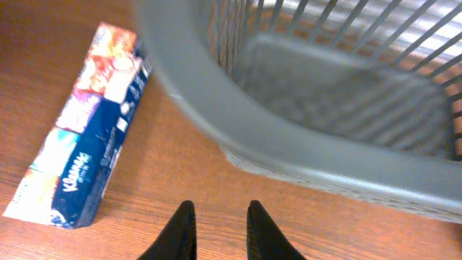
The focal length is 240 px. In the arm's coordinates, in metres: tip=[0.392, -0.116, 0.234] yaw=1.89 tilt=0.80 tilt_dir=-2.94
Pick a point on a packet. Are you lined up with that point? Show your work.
Packet: at (60, 192)
Where the gripper would land if it went straight down: (208, 212)
Offset right in the image ≈ -0.168 m
Offset up in the image ≈ 0.019 m
Image right, in the arm's axes = (cos(yaw), sin(yaw)) = (cos(1.89), sin(1.89)) = (-0.314, 0.949)
Image up, in the arm's axes = (-sin(yaw), cos(yaw)) = (-0.949, -0.314)
Move = offset right × image right + offset up × image up = -0.168 × (-0.314, 0.949) + 0.019 × (-0.949, -0.314) = (0.035, -0.165) m
Goal = tip + move = (0.392, -0.116) + (0.035, -0.165) = (0.427, -0.281) m
Distance to move = √(0.035² + (-0.165)²) = 0.169 m
Lined up (within 0.02 m)? 0.169 ≥ 0.02, so no
